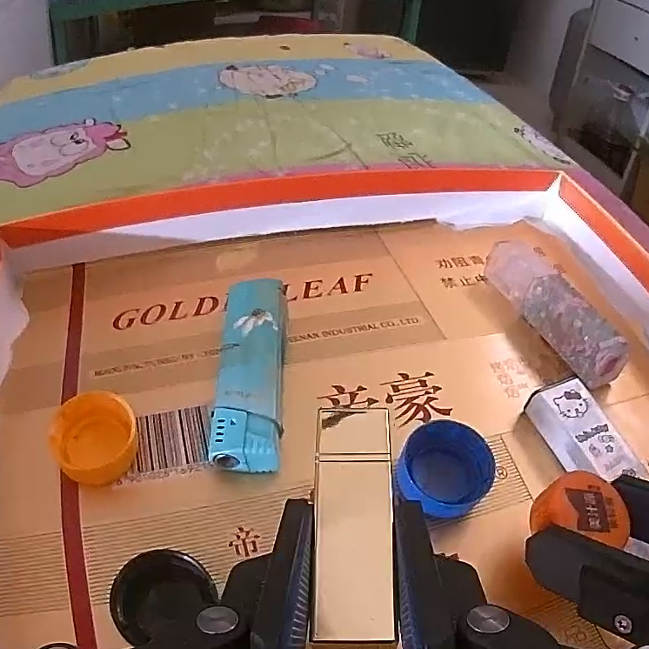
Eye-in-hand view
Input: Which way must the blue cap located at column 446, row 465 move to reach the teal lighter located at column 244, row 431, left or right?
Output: left
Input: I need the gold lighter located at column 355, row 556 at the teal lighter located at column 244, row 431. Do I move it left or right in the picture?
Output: left
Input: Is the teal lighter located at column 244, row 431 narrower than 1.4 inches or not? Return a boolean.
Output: True
